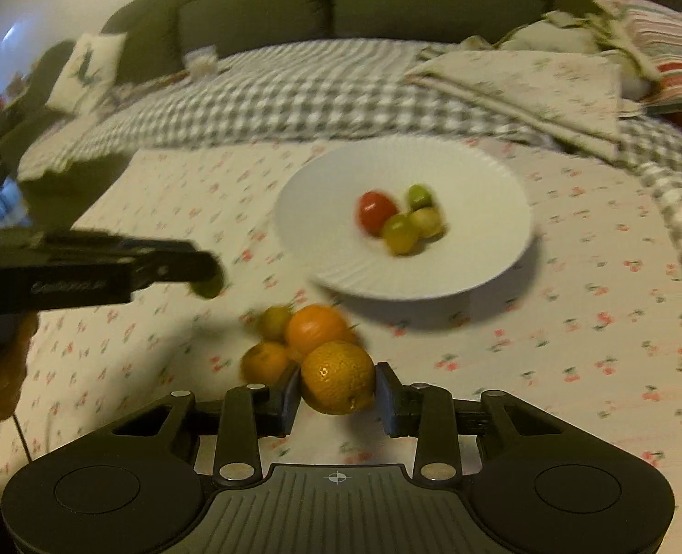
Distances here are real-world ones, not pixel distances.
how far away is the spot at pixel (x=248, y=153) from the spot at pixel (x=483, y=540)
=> Approximately 492 millimeters
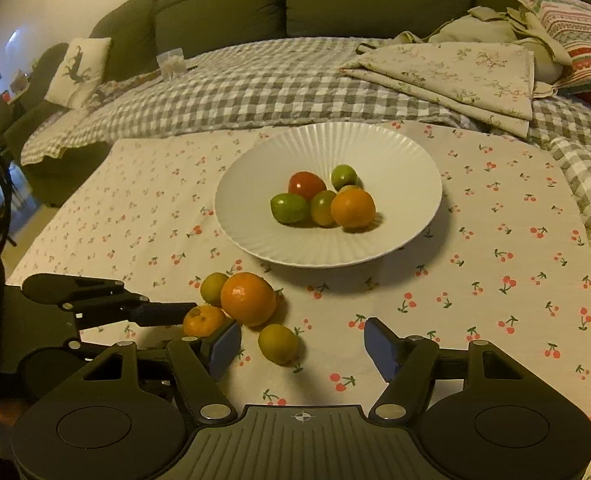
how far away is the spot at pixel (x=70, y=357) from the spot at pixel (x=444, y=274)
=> Approximately 266 millimeters
